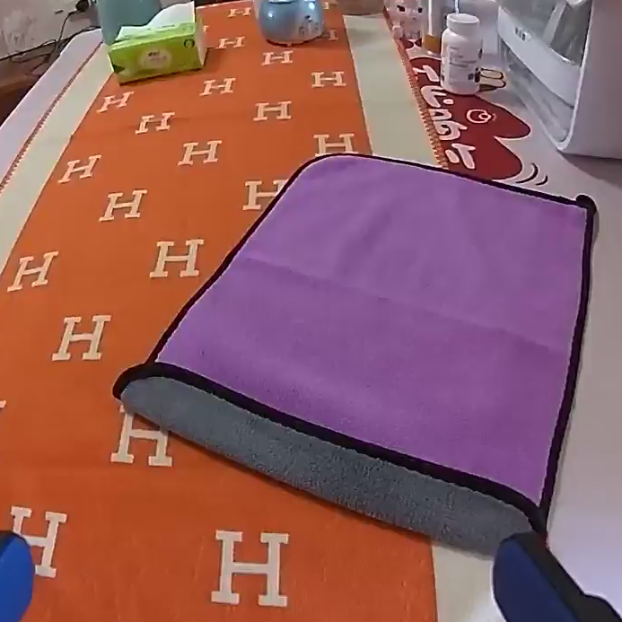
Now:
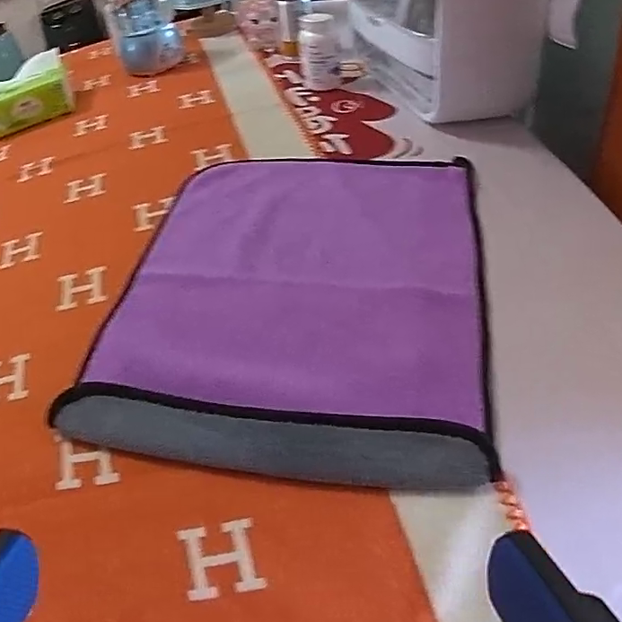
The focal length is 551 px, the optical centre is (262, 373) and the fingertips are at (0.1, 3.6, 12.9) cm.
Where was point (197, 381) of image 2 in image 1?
[270, 386]
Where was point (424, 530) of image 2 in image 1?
[454, 588]
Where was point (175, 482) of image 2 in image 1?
[225, 481]
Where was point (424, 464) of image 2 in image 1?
[471, 523]
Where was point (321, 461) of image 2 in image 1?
[371, 496]
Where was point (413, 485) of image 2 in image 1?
[455, 540]
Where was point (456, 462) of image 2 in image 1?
[502, 529]
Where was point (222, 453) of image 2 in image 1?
[277, 464]
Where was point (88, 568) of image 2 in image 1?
[122, 545]
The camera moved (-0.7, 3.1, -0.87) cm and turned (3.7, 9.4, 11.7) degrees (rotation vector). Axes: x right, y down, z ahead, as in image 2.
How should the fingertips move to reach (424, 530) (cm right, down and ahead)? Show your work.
Same point in image 1: (454, 588)
Lens distortion: too large to triangulate
Estimated depth ≈ 30.6 cm
Right of the camera ≈ 9.6 cm
Down from the camera ≈ 9.3 cm
From the fingertips = (right, down, depth) − fingertips = (9.6, 9.3, 30.6) − (0.1, 3.6, 12.9) = (9.5, 5.7, 17.7) cm
Between the fingers? no
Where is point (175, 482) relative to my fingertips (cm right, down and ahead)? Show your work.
Same point in image 1: (225, 481)
Lens distortion: small
With the camera's turn undone = (225, 481) rotated by (-3.7, -9.4, -11.7) degrees = (159, 536)
Parallax in y = 536 − 482 = 54 px
Pixels from centre = 536 − 373 = 163 px
Depth = (focal length × move down − pixels from centre × move ahead) / parallax = (551 × 3.1 − 163 × (-0.87)) / 54 = (1708.1 − (-141.81)) / 54 = 1849.91 / 54 = 34.3 cm
Right of the camera ≈ -5.6 cm
Down from the camera ≈ 6.9 cm
From the fingertips = (right, down, depth) − fingertips = (-5.6, 6.9, 34.3) − (0.1, 3.6, 12.9) = (-5.7, 3.3, 21.4) cm
Between the fingers? no
